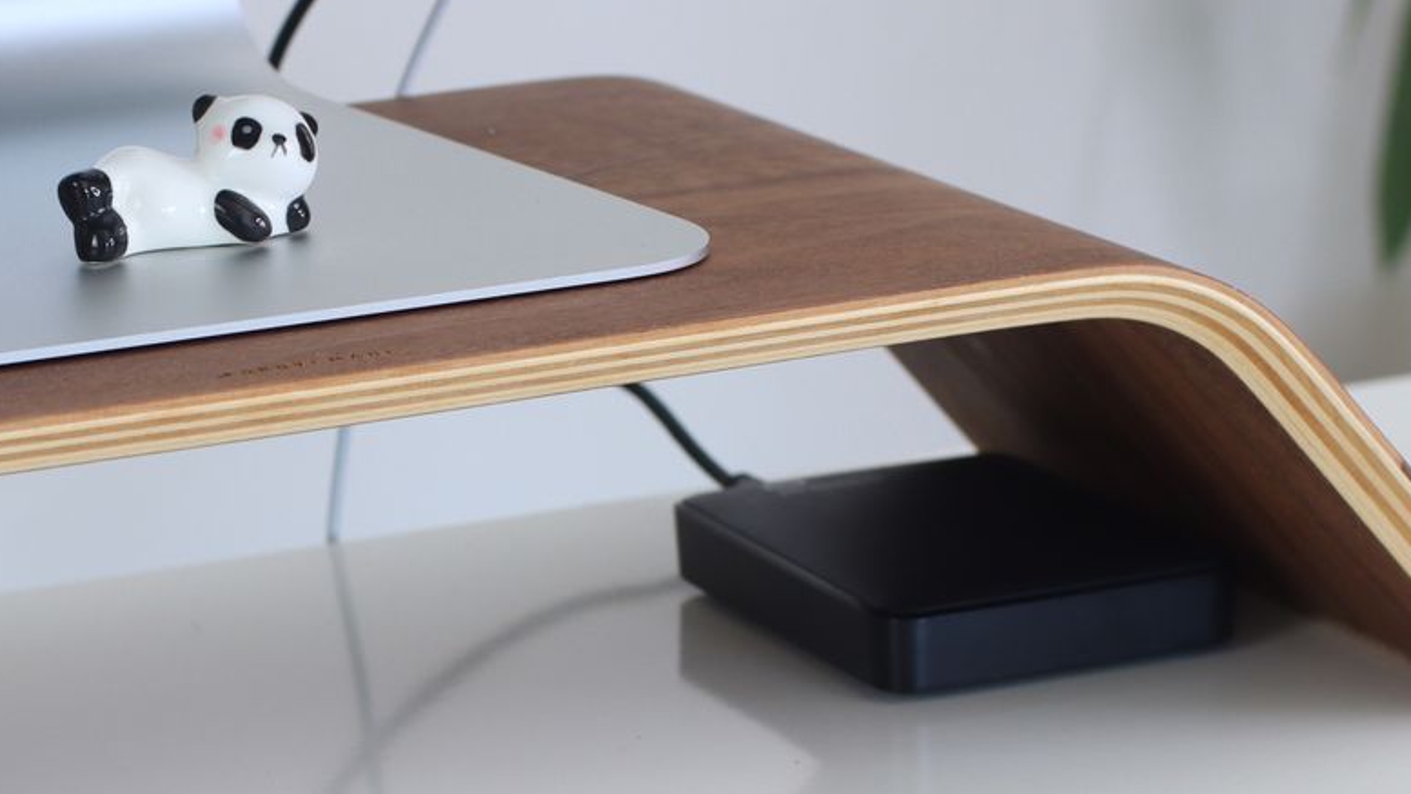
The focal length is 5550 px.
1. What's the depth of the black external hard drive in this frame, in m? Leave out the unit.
1.108
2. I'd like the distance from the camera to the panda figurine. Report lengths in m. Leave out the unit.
1.021
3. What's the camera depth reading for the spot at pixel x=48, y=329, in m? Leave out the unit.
0.973
